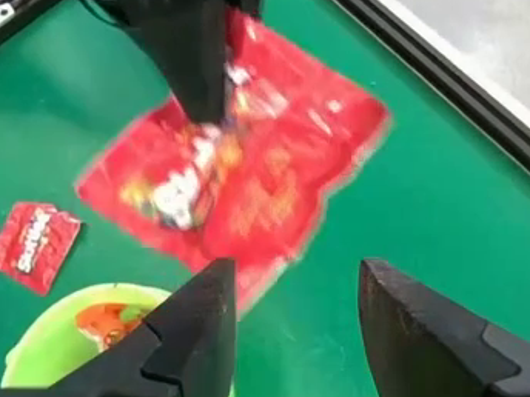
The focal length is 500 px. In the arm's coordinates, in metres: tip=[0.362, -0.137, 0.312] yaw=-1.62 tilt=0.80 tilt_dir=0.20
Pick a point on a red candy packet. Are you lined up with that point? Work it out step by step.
Red candy packet: pixel (30, 250)
Going straight down, the gripper lands at: (371, 381)
Error right in the image ≈ -0.310 m
Error up in the image ≈ 0.121 m
Image right, in the arm's axes = (cos(yaw), sin(yaw)) = (cos(-1.62), sin(-1.62)) = (-0.049, -0.999)
Image up, in the arm's axes = (-sin(yaw), cos(yaw)) = (0.999, -0.049)
Move = error right × image right + error up × image up = -0.310 × (-0.049, -0.999) + 0.121 × (0.999, -0.049) = (0.136, 0.304) m
New position = tip + move = (0.362, -0.137) + (0.136, 0.304) = (0.498, 0.167) m
Distance to move = √(0.136² + 0.304²) = 0.333 m
Lined up (within 0.02 m)? 0.333 ≥ 0.02, so no
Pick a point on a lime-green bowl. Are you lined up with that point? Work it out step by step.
Lime-green bowl: pixel (54, 350)
Going straight down, the gripper lands at: (371, 381)
Error right in the image ≈ -0.215 m
Error up in the image ≈ 0.017 m
Image right, in the arm's axes = (cos(yaw), sin(yaw)) = (cos(-1.62), sin(-1.62)) = (-0.049, -0.999)
Image up, in the arm's axes = (-sin(yaw), cos(yaw)) = (0.999, -0.049)
Move = error right × image right + error up × image up = -0.215 × (-0.049, -0.999) + 0.017 × (0.999, -0.049) = (0.028, 0.214) m
New position = tip + move = (0.362, -0.137) + (0.028, 0.214) = (0.390, 0.077) m
Distance to move = √(0.028² + 0.214²) = 0.216 m
Lined up (within 0.02 m)? 0.216 ≥ 0.02, so no
